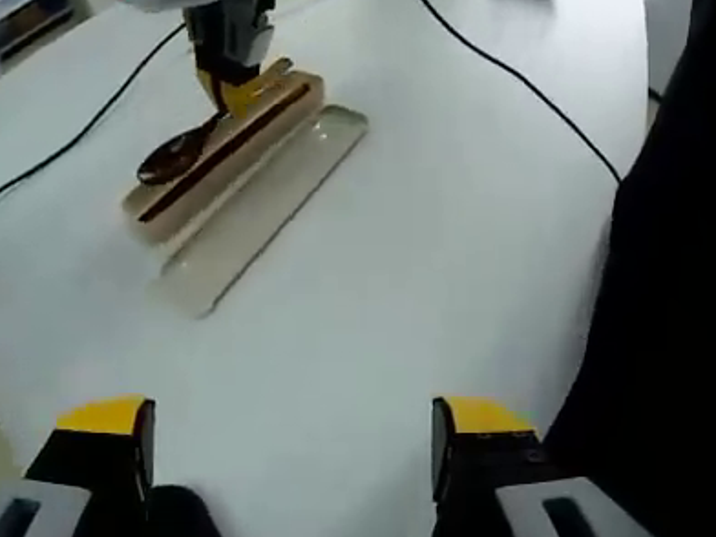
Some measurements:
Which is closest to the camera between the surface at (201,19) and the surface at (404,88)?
the surface at (201,19)
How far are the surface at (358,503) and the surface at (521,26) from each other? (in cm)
66.2cm
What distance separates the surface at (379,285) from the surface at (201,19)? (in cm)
24.1cm
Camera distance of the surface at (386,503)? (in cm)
19.5cm
